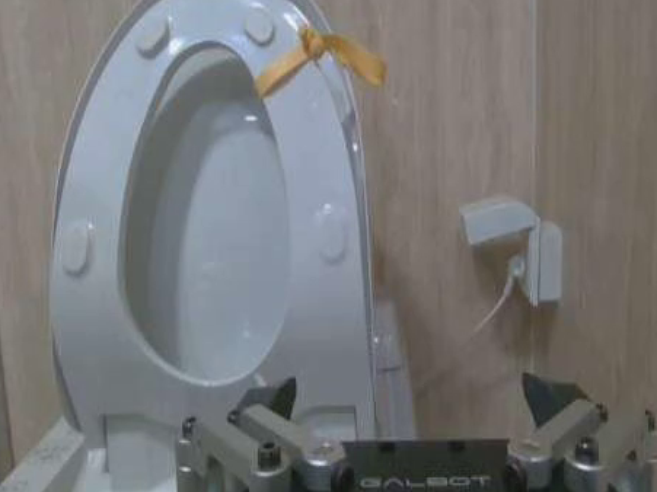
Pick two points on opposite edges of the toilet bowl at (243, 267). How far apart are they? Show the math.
Actual size ≈ 36.6 cm
Opposite edges: (50, 279), (369, 260)
Apparent size = √((369 − 50)² + (279 − 260)²) = 320 px
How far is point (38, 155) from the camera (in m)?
0.895
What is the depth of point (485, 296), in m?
0.911
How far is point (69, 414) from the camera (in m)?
0.575
